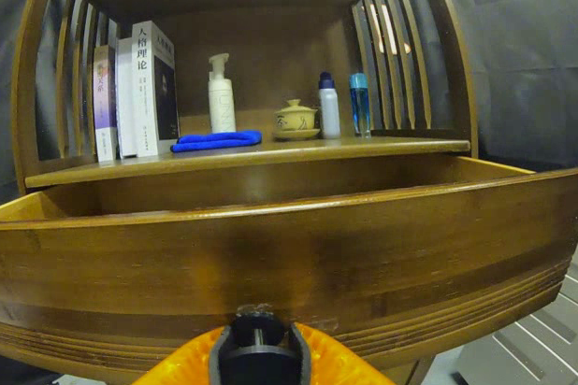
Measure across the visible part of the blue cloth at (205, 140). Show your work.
Actual size ≈ 14.5 cm
Opposite edges: (173, 144), (261, 135)
Apparent size = √((261 - 173)² + (144 - 135)²) = 88 px
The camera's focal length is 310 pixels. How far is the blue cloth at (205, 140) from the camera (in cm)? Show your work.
Distance from the camera = focal length · actual size / apparent size = 310 · 14.5 / 88 = 51.1 cm
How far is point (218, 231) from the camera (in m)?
0.125
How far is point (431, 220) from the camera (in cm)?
12.9
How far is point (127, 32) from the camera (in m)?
0.552
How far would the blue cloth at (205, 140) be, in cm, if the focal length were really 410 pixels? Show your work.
Distance from the camera = focal length · actual size / apparent size = 410 · 14.5 / 88 = 67.6 cm
